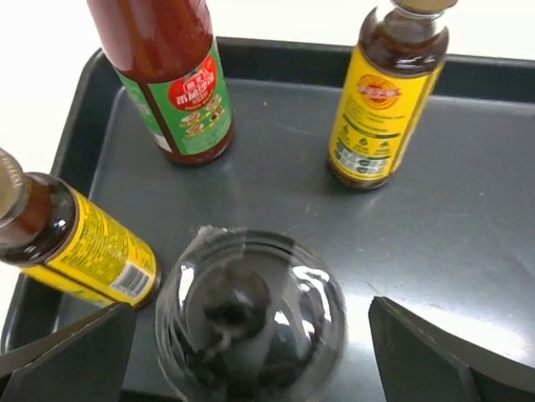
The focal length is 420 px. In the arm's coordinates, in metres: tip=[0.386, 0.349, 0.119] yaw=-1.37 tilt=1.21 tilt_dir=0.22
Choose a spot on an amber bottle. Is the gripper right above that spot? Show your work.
Amber bottle: pixel (404, 37)
Spot straight below the gripper: (250, 309)
Offset right in the image ≈ 0.060 m
Offset up in the image ≈ 0.096 m
Image right, in the arm's axes = (cos(yaw), sin(yaw)) = (cos(-1.37), sin(-1.37)) = (0.199, -0.980)
Image up, in the arm's axes = (-sin(yaw), cos(yaw)) = (0.980, 0.199)
Move = offset right × image right + offset up × image up = 0.060 × (0.199, -0.980) + 0.096 × (0.980, 0.199) = (0.106, -0.040) m
Goal = tip + move = (0.386, 0.349) + (0.106, -0.040) = (0.492, 0.309) m
Distance to move = √(0.106² + (-0.040)²) = 0.113 m
Lined up (within 0.02 m)? 0.113 ≥ 0.02, so no
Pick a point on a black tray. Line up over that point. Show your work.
Black tray: pixel (476, 237)
Spot straight below the gripper: (250, 309)
Offset right in the image ≈ 0.127 m
Offset up in the image ≈ 0.059 m
Image right, in the arm's axes = (cos(yaw), sin(yaw)) = (cos(-1.37), sin(-1.37)) = (0.199, -0.980)
Image up, in the arm's axes = (-sin(yaw), cos(yaw)) = (0.980, 0.199)
Move = offset right × image right + offset up × image up = 0.127 × (0.199, -0.980) + 0.059 × (0.980, 0.199) = (0.083, -0.113) m
Goal = tip + move = (0.386, 0.349) + (0.083, -0.113) = (0.469, 0.236) m
Distance to move = √(0.083² + (-0.113)²) = 0.140 m
Lined up before moving (within 0.02 m)? 0.140 ≥ 0.02, so no
